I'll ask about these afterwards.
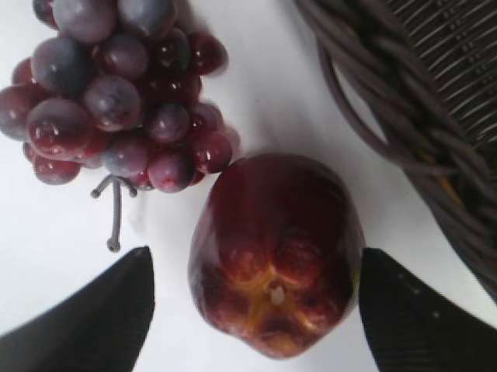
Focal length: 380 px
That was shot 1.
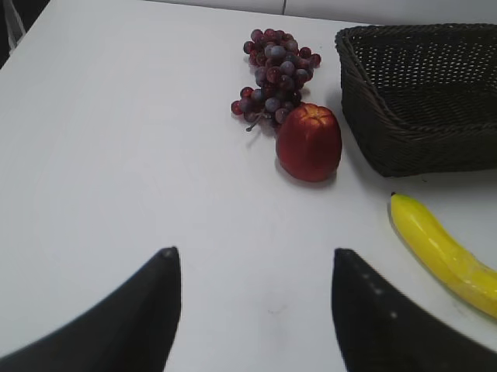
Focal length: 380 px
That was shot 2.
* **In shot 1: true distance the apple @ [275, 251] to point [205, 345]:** 12 cm.
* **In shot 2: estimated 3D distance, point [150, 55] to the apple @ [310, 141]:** 29 cm.
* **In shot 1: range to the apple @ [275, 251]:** 11 cm.
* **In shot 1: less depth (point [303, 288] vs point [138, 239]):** Point [303, 288].
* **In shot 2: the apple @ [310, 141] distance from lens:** 40 cm.
